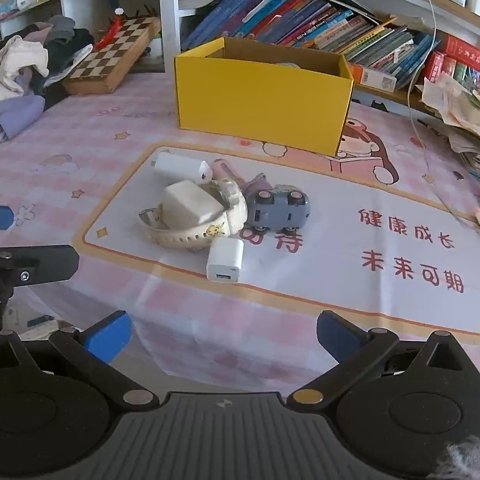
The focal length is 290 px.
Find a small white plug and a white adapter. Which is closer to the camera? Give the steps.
Small white plug: pixel (225, 260), depth ≈ 22.7 cm
White adapter: pixel (178, 166), depth ≈ 28.5 cm
Comparison: 22.7 < 28.5
Closer to the camera: small white plug
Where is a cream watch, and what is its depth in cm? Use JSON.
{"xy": [197, 234], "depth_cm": 23.8}
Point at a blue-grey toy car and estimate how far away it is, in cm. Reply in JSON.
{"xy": [276, 209], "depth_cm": 25.7}
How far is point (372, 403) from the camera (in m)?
0.049
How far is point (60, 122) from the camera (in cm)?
46.5
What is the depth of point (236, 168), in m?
0.349
